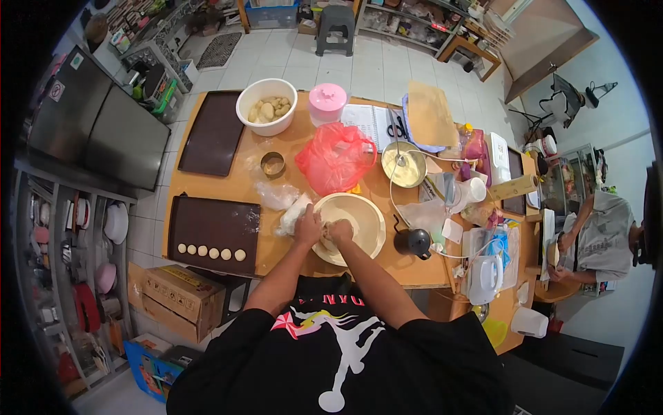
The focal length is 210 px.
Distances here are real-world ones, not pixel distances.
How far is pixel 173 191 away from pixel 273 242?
455mm

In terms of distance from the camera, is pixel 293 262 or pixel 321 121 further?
pixel 321 121

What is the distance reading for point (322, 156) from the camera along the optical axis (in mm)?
624

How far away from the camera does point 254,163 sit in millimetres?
702

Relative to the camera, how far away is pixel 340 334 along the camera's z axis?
0.924 ft

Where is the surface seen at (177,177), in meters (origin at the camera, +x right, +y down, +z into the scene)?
(-0.618, -0.146, 0.646)

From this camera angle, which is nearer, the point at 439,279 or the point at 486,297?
the point at 486,297

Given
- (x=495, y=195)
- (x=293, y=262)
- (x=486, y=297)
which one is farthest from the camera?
(x=495, y=195)

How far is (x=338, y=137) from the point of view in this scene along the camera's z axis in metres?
0.65

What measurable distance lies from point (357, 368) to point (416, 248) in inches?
18.73

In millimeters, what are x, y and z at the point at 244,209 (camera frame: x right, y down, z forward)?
(-315, -19, 678)

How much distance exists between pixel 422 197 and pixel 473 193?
0.20m

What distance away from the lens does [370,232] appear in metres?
0.68

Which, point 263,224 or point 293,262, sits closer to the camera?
point 293,262

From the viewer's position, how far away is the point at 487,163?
756 mm

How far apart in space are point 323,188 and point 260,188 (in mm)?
200

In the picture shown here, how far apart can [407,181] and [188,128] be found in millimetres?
889

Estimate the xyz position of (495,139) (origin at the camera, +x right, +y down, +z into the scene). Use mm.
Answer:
(740, -355, 739)

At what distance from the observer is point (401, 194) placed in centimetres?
72.2

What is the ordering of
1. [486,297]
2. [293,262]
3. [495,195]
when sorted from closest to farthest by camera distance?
1. [293,262]
2. [486,297]
3. [495,195]

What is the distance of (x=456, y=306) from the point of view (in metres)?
0.72

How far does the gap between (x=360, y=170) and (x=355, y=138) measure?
0.419 ft

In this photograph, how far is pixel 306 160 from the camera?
0.65 metres
